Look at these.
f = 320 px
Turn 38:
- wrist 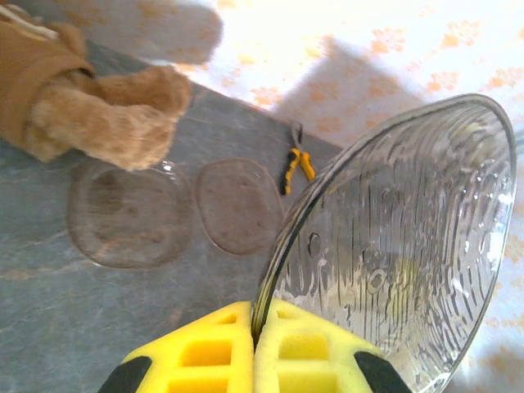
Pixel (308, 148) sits 0.619 m from the camera.
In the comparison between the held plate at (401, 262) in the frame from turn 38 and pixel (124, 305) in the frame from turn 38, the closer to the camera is the held plate at (401, 262) in the frame from turn 38.
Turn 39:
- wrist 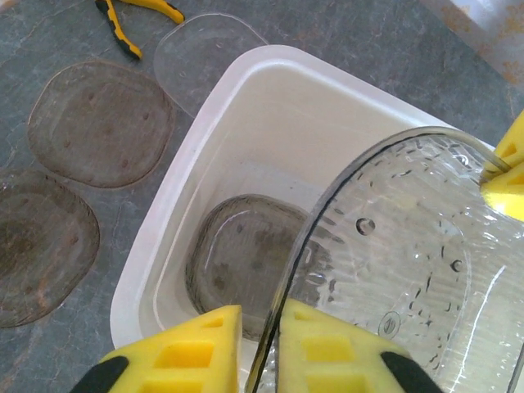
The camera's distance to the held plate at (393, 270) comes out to 0.142 m.
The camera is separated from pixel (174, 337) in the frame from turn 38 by 0.070 m.
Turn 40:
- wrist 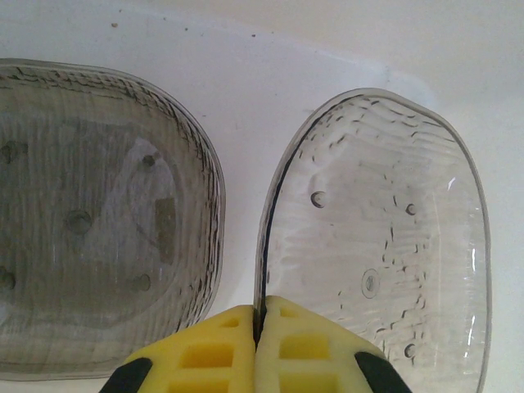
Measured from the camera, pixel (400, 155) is 0.140 m away.
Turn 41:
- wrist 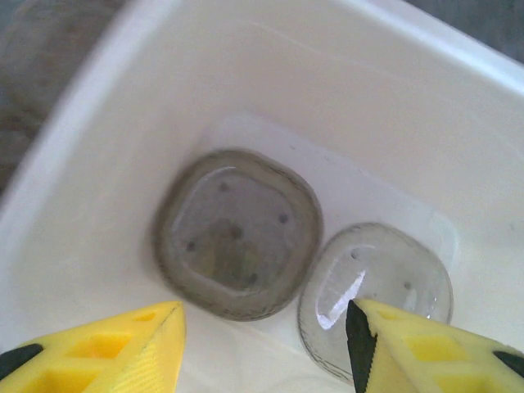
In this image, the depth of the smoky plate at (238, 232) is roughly 0.305 m.
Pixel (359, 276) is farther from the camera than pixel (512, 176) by 0.102 m.
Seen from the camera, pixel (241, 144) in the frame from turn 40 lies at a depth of 0.188 m.
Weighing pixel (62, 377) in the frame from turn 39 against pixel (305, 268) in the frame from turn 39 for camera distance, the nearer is pixel (305, 268) in the frame from turn 39.
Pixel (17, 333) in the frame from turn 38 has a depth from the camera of 0.294 m.
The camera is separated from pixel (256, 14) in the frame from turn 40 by 0.181 m.
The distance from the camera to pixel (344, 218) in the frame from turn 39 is 0.124 m.
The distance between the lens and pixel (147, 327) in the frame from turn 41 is 0.074 m.
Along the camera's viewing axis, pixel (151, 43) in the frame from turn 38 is 0.439 m out.
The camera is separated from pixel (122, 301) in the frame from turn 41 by 0.211 m.
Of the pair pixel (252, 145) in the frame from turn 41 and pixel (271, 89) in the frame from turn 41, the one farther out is pixel (252, 145) in the frame from turn 41.
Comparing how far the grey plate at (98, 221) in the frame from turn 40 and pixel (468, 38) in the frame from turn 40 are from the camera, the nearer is the grey plate at (98, 221) in the frame from turn 40.
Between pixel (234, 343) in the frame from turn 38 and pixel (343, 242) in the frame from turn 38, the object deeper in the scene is pixel (343, 242) in the frame from turn 38.
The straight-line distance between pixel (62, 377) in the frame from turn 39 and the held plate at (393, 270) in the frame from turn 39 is 0.330 m.
